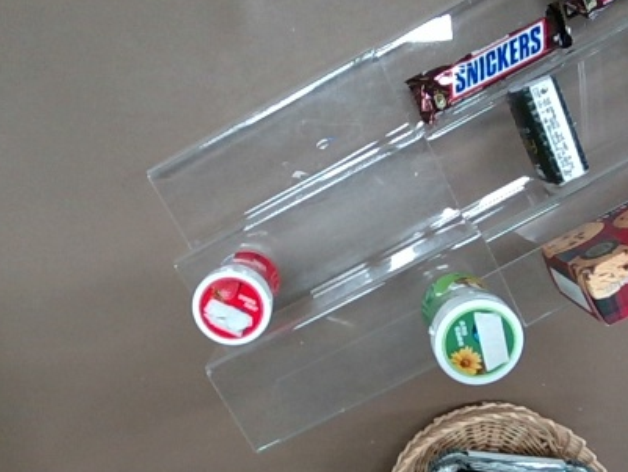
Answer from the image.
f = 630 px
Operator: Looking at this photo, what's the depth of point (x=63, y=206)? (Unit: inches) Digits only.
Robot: 22.8
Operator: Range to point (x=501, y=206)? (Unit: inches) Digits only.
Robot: 22.0
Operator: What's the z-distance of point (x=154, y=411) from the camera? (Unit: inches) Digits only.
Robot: 24.0
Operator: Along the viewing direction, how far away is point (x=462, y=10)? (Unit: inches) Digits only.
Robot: 21.1
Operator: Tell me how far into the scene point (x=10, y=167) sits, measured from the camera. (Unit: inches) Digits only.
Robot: 22.7
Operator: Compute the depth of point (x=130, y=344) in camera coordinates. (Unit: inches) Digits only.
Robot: 23.6
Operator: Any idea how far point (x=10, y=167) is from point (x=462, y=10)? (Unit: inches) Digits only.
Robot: 16.4
